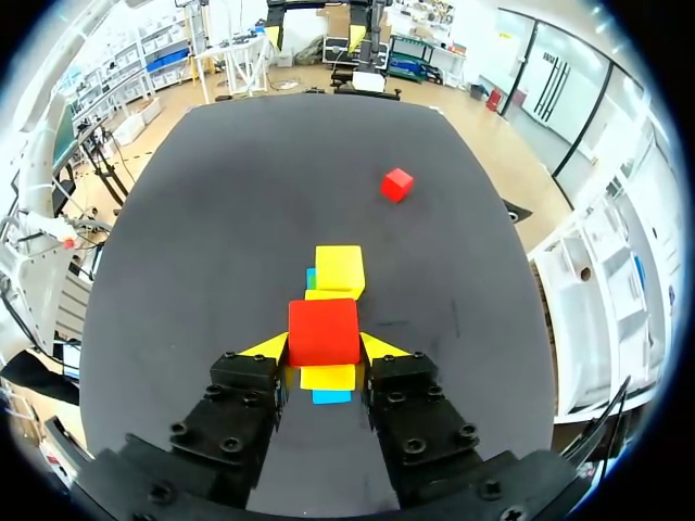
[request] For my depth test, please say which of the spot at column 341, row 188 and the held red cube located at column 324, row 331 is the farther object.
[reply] The spot at column 341, row 188
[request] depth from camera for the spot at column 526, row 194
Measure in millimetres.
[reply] Around 1508 millimetres
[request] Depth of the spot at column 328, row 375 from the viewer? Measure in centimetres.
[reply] Around 12.5 centimetres
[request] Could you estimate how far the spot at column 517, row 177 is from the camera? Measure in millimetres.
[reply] Around 1624 millimetres
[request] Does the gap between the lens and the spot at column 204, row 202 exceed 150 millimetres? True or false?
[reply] True
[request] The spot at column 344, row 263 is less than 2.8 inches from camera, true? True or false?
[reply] False
